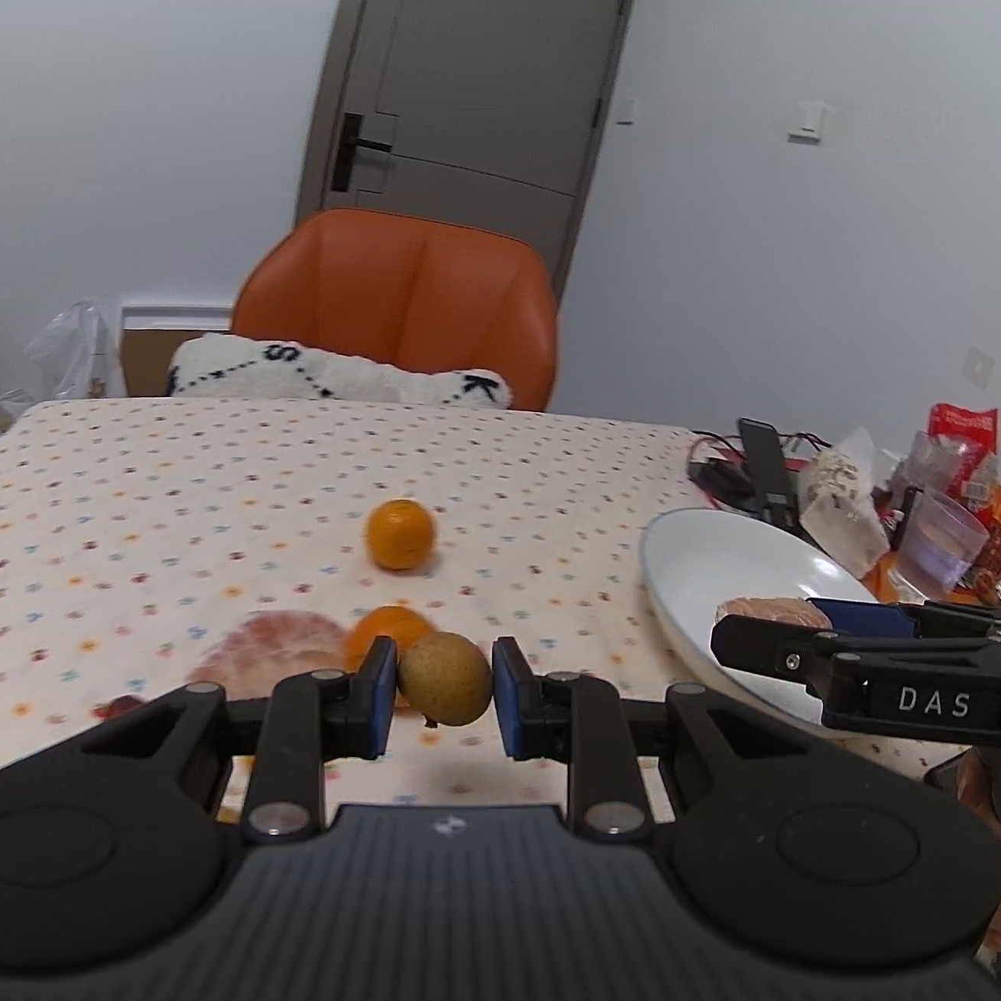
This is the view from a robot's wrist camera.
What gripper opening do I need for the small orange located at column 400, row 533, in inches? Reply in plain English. Somewhere near 1.5 inches.
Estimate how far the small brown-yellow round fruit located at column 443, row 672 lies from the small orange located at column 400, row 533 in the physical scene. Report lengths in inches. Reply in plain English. 6.7 inches
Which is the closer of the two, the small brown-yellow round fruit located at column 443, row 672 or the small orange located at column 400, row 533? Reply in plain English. The small brown-yellow round fruit sits closer.
